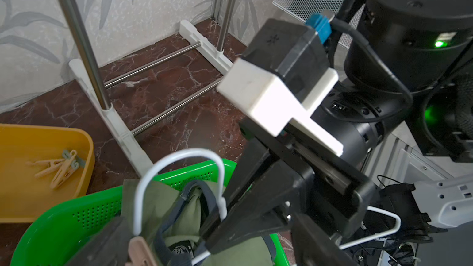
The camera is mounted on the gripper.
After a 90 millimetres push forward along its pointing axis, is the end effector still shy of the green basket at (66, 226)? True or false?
true

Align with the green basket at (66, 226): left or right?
left

